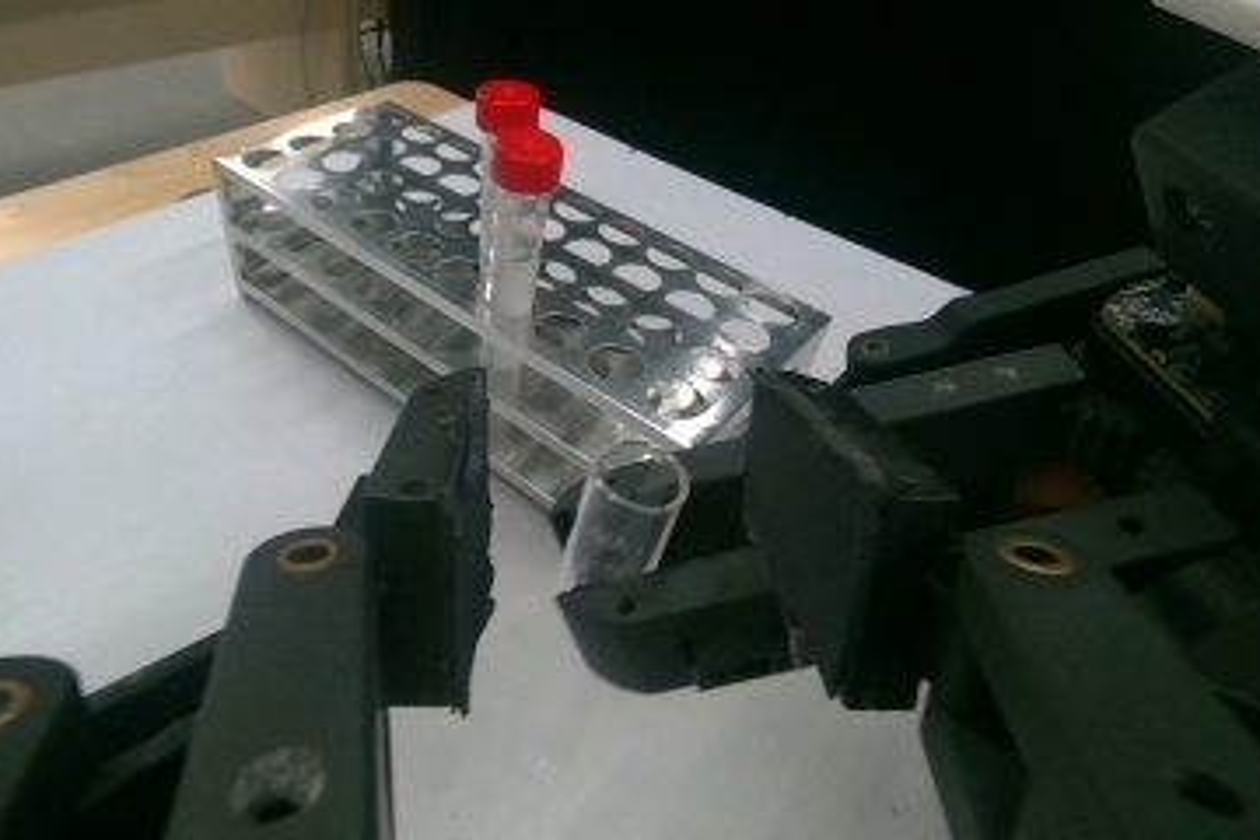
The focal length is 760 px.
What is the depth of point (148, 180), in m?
0.481
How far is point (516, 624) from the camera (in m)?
0.258
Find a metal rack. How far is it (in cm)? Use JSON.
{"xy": [348, 197], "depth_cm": 31.2}
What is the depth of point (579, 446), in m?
0.258
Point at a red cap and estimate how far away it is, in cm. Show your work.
Position in the image: (530, 148)
Endpoints: (495, 161), (561, 161)
Span in pixels = 561 − 495 = 66 px
Physical span ≈ 1.9 cm
Distance = focal length × physical span / span in pixels = 760 × 1.9 / 66 = 21.9 cm
